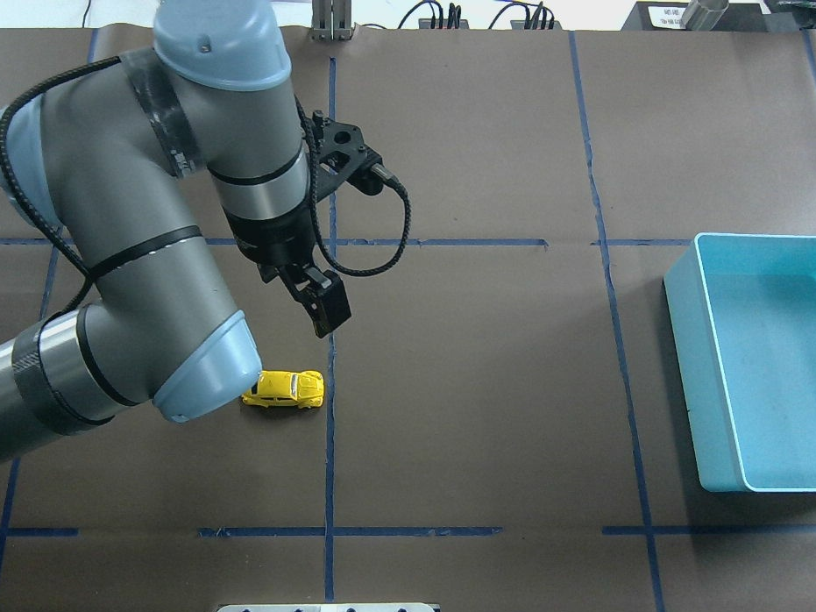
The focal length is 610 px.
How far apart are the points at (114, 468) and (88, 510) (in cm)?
5.7
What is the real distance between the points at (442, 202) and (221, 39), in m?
0.614
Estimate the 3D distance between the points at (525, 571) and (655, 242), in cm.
50.4
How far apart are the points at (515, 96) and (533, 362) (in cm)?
44.4
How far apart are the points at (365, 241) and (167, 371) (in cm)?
55.6
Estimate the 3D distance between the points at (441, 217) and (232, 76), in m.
0.590
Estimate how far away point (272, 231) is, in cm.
48.4
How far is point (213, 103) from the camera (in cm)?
37.4
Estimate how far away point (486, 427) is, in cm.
80.2
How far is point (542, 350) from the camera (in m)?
0.846
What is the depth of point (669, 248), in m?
0.898
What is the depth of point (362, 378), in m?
0.827
